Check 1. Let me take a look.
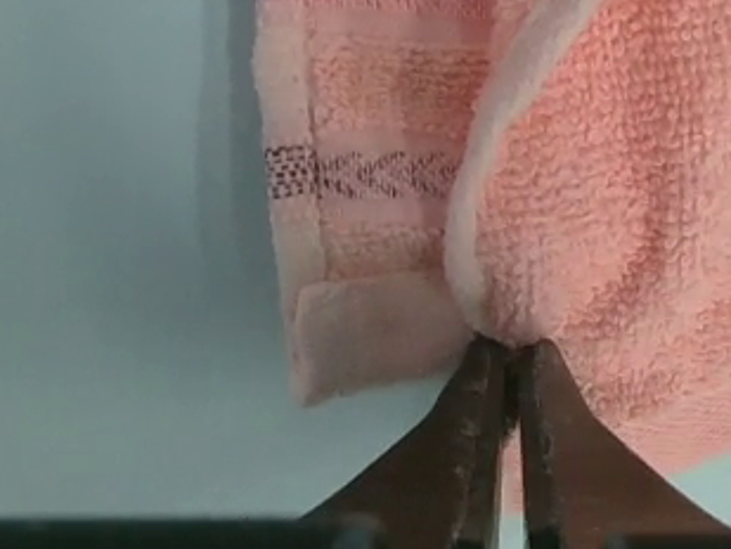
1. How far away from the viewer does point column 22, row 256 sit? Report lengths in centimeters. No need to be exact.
13 centimeters.
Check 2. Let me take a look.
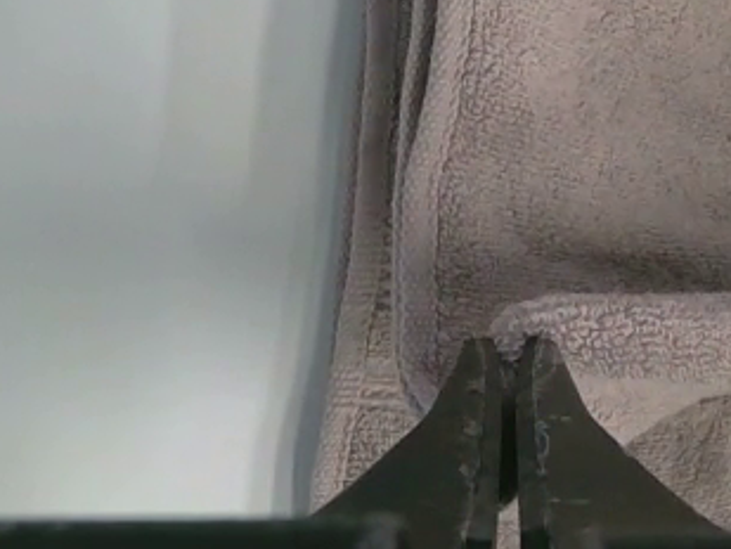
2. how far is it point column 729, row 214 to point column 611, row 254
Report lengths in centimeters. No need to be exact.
4 centimeters.
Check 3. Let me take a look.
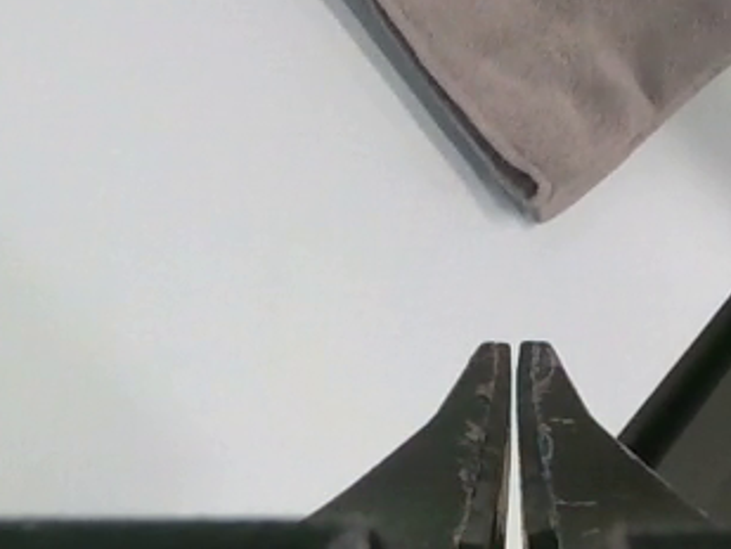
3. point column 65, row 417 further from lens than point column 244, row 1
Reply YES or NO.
NO.
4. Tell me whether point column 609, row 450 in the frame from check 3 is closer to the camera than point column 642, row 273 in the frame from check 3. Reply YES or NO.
YES.
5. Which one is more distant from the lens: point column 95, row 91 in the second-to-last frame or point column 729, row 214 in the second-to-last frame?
Point column 729, row 214 in the second-to-last frame.
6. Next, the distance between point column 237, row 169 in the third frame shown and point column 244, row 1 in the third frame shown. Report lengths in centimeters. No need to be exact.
7 centimeters.
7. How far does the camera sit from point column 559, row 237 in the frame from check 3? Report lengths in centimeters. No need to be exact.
41 centimeters.
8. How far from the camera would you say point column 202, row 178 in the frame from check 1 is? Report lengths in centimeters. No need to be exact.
13 centimeters.
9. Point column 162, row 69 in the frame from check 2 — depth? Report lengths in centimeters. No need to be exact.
18 centimeters.
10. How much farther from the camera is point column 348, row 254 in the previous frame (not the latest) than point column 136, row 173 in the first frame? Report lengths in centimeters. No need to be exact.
6 centimeters.
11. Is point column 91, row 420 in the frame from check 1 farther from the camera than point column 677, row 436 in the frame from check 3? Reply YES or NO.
NO.
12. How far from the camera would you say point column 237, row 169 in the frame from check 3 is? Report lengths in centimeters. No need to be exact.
35 centimeters.
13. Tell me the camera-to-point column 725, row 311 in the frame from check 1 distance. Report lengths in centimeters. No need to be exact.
14 centimeters.
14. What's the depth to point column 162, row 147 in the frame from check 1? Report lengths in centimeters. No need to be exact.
13 centimeters.
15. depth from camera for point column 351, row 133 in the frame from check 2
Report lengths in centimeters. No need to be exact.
20 centimeters.
